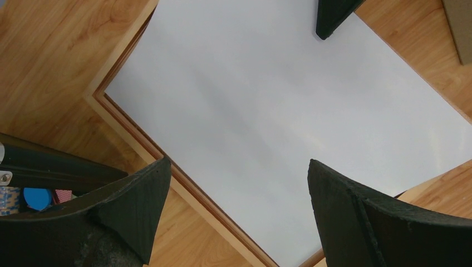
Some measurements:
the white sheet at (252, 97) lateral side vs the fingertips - right
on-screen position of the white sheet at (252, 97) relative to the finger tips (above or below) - above
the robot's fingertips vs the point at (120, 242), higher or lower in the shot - higher
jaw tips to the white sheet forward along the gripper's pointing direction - 17.4 centimetres
